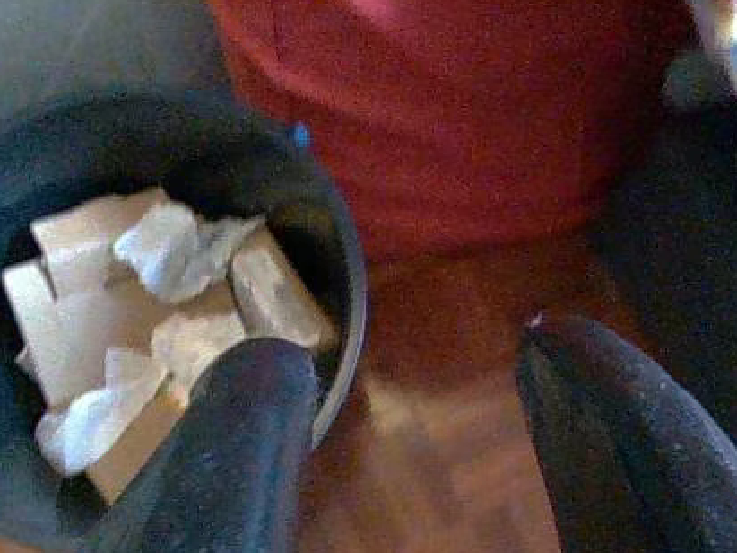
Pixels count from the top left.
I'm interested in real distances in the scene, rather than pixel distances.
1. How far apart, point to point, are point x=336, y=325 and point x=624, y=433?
47.2cm
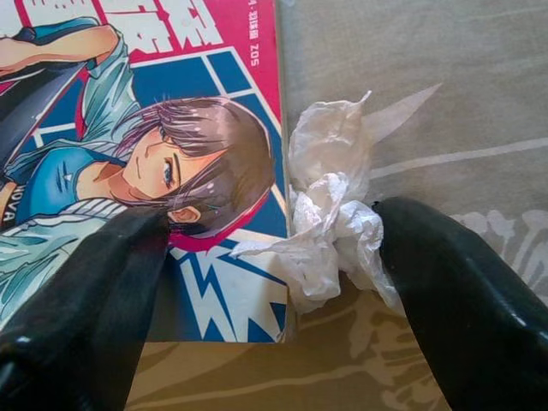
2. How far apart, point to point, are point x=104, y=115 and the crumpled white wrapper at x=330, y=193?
8.3cm
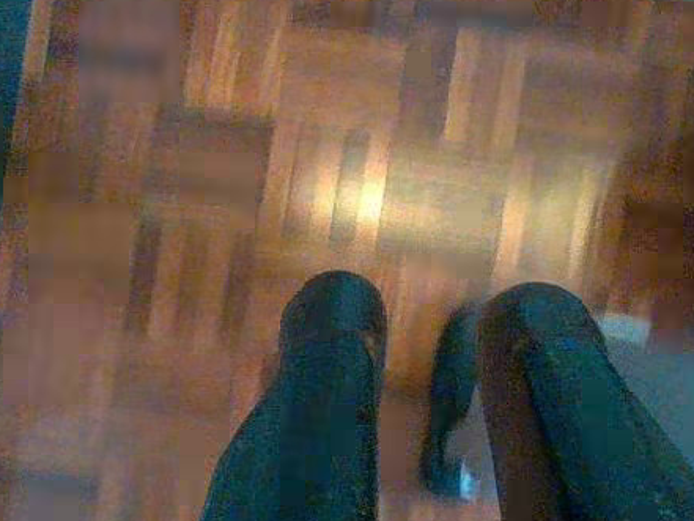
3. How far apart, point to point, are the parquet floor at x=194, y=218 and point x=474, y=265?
28.5cm
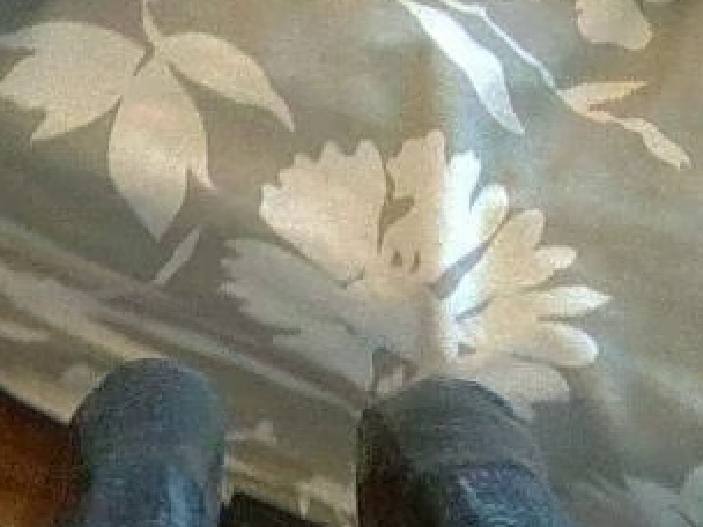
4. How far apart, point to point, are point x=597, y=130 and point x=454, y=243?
4.6cm
